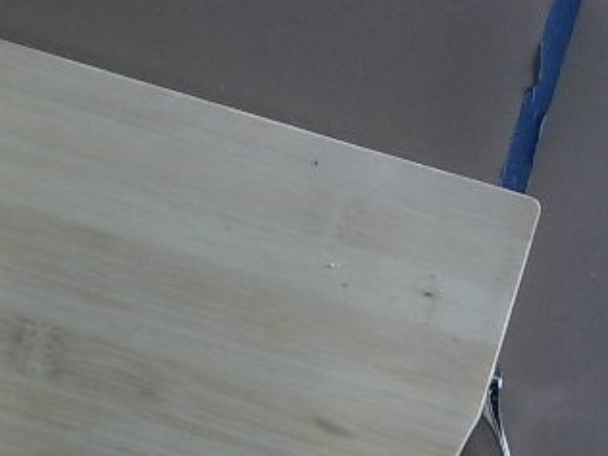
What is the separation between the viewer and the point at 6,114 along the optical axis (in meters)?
0.34

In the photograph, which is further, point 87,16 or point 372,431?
point 87,16

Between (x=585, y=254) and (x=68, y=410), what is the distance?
0.20 meters

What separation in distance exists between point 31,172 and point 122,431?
9.9 centimetres

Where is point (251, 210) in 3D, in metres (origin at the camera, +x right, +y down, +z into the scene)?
(-0.019, -0.006, 0.327)

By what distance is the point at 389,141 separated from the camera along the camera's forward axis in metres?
0.33

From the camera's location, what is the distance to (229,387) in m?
0.32

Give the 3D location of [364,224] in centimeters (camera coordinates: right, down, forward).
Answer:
(2.2, -0.1, 32.2)

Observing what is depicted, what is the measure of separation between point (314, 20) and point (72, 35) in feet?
0.29

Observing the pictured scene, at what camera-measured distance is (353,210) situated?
323 millimetres

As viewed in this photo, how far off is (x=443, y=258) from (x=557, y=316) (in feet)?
0.16

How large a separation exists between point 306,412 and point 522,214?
0.347 ft

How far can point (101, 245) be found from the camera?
1.088 feet

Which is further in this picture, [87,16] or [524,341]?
[87,16]

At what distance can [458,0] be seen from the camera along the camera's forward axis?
13.05 inches

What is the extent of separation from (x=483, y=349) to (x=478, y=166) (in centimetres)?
6.8

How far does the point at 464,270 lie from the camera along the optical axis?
1.039 feet

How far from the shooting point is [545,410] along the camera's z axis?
1.048 ft

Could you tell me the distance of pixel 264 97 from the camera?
337 mm

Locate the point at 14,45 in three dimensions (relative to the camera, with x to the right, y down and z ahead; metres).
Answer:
(-0.104, -0.066, 0.342)

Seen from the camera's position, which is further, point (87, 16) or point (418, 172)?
point (87, 16)
